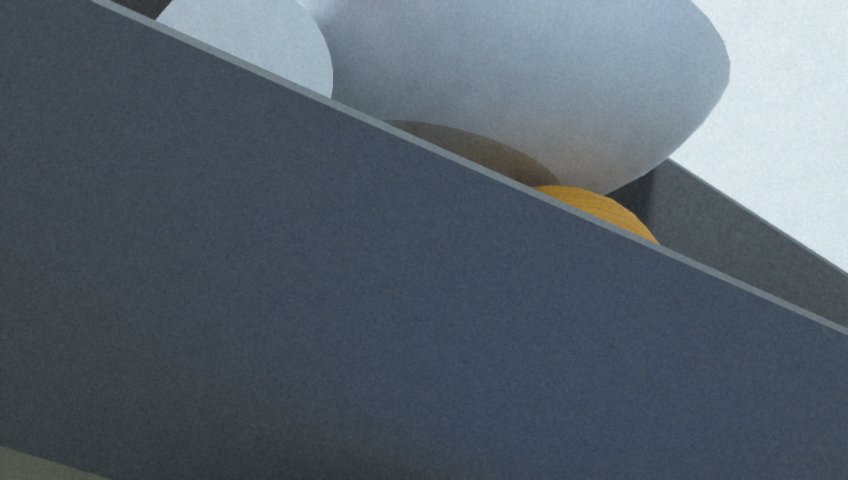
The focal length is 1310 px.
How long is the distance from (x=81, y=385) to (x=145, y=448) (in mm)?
16

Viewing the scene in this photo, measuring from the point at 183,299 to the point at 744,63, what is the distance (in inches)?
117.55

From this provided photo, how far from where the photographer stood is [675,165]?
19.57 inches

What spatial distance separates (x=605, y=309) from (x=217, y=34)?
0.13 m

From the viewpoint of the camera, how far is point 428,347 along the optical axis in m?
0.23

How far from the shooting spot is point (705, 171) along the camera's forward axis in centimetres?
312.4

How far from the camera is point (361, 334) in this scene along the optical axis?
0.752ft

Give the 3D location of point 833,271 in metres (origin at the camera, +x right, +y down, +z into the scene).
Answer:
(0.123, 0.009, 0.393)

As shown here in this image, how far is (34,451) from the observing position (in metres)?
0.22

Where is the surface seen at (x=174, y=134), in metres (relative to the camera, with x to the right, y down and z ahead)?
(-0.040, -0.017, 0.209)

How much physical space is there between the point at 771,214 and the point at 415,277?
3045mm

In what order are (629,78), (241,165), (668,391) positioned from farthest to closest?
(629,78) → (668,391) → (241,165)

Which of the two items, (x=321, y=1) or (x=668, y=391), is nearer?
(x=668, y=391)

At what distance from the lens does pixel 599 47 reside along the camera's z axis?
32.1 centimetres

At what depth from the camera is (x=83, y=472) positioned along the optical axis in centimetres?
22.4

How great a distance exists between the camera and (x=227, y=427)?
22.9cm

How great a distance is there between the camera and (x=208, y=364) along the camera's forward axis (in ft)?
0.73

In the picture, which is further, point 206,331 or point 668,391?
point 668,391

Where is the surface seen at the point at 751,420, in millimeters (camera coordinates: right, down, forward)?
(64, 35, 256)

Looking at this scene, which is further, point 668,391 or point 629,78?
point 629,78

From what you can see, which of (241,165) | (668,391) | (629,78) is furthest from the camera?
(629,78)

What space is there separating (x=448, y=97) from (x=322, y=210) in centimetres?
11.5
